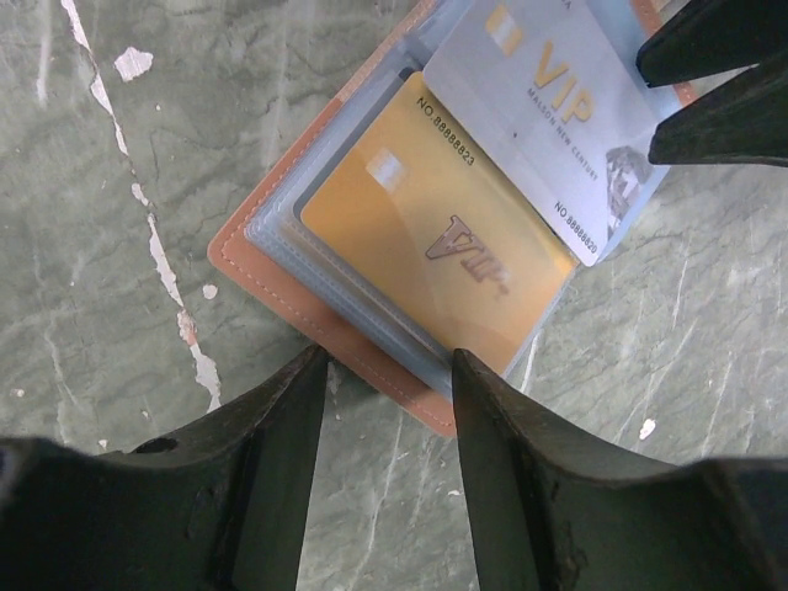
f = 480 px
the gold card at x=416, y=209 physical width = 52 mm
